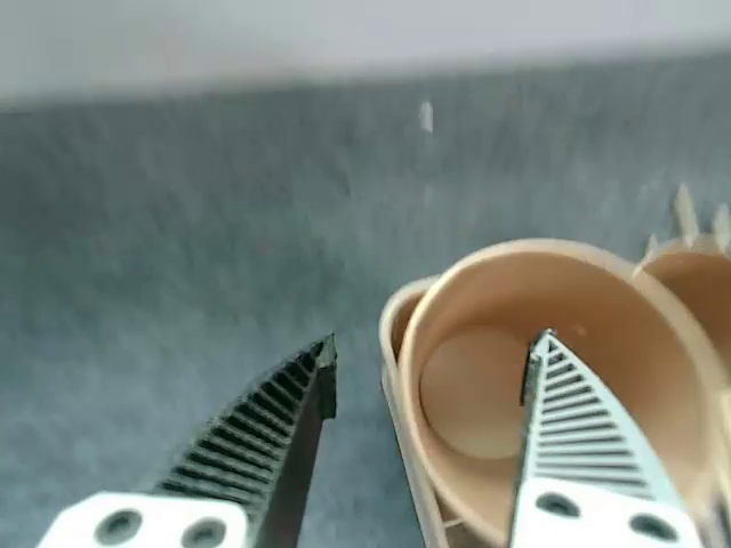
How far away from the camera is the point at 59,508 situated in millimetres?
303

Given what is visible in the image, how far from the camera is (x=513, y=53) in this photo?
0.39 m

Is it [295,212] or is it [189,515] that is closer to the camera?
[189,515]

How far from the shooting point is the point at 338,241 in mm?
372

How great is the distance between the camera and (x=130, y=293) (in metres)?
0.36

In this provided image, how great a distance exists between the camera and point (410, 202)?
15.27 inches

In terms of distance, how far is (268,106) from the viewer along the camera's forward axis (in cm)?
42.3

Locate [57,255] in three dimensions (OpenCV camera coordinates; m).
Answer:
(-0.219, -0.011, 0.373)

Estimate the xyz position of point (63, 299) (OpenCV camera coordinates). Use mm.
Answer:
(-206, 20, 358)

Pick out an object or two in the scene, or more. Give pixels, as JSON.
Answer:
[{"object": "single cup", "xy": [685, 275]}, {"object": "basket", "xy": [394, 331]}]

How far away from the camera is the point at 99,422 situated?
322 millimetres

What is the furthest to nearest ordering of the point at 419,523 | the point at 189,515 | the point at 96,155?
the point at 96,155
the point at 419,523
the point at 189,515

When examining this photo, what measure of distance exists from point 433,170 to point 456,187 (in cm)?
2.3

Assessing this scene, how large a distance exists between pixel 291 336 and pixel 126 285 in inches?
4.90

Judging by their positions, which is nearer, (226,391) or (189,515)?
(189,515)

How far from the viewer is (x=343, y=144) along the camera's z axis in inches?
16.13

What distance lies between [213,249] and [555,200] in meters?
0.26

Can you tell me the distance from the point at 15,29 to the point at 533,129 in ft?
1.23
